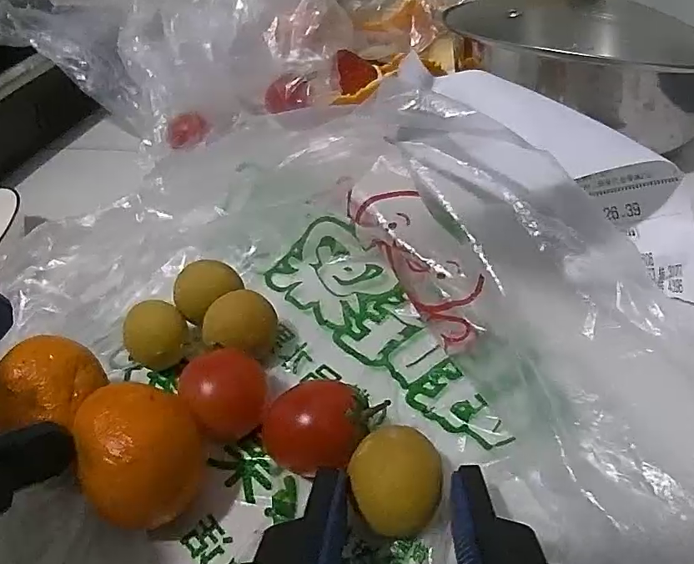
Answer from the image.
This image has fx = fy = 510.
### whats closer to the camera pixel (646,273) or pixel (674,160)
pixel (646,273)

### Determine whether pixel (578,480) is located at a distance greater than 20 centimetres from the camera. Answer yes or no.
no

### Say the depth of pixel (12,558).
12.5 centimetres

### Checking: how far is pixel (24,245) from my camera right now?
23.6 centimetres

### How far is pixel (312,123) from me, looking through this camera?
19.1 centimetres

